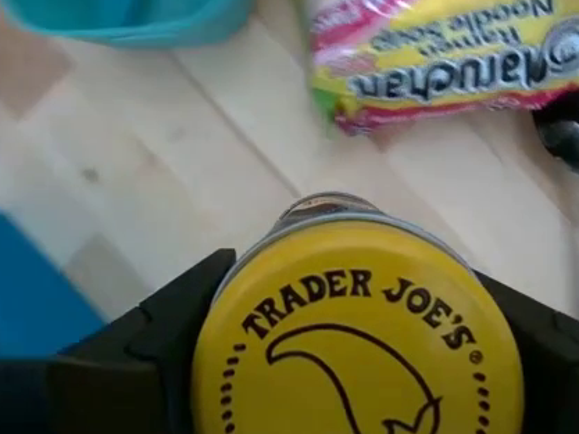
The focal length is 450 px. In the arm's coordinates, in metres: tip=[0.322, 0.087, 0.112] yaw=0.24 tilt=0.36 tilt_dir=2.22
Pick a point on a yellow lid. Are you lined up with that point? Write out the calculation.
Yellow lid: at (356, 351)
Where the gripper would land: (334, 271)
Error right in the image ≈ 0.006 m
Error up in the image ≈ -0.002 m
Image right, in the arm's axes = (cos(yaw), sin(yaw)) = (cos(0.24), sin(0.24)) = (0.971, 0.238)
Image up, in the arm's axes = (-sin(yaw), cos(yaw)) = (-0.238, 0.971)
Move = error right × image right + error up × image up = 0.006 × (0.971, 0.238) + (-0.002) × (-0.238, 0.971) = (0.006, -0.001) m
New position = tip + move = (0.322, 0.087) + (0.006, -0.001) = (0.328, 0.086) m
Distance to move = √(0.006² + (-0.001)²) = 0.006 m
Lined up (within 0.02 m)? 0.006 < 0.02, so yes
